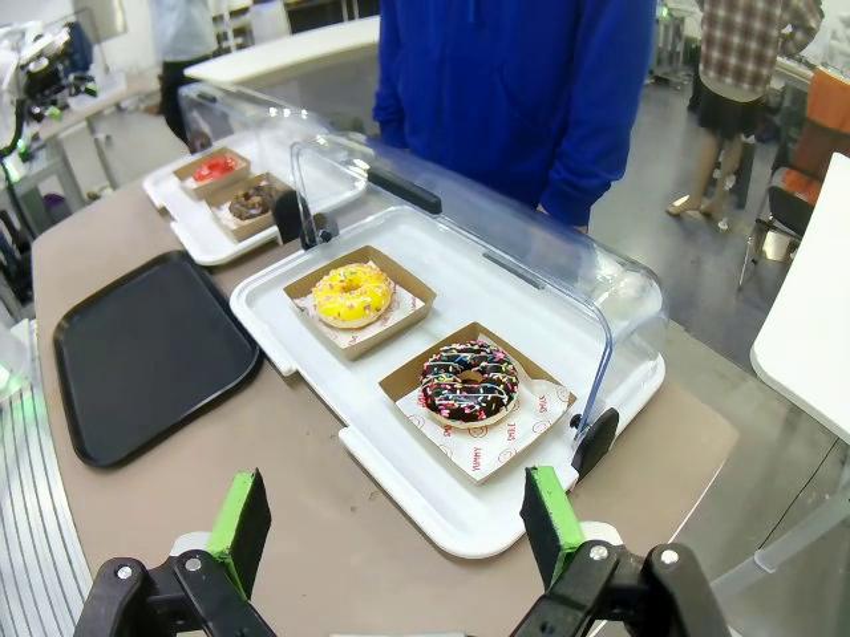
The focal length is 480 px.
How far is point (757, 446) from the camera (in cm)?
125.1
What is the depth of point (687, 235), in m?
2.233
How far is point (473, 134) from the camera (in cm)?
71.5
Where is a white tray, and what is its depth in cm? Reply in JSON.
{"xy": [470, 520], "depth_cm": 38.2}
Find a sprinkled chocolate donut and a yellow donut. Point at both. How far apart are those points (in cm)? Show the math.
Sprinkled chocolate donut: pixel (470, 378), depth: about 44.3 cm
Yellow donut: pixel (352, 295), depth: about 54.1 cm
Offset across the image: about 15.1 cm
Depth offset = 54.1 - 44.3 = 9.8 cm
Total distance = sqrt(offset across the image^2 + depth offset^2) = sqrt(15.1^2 + 9.8^2) = 18.0 cm
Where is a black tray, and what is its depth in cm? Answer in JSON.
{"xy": [152, 348], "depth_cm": 55.2}
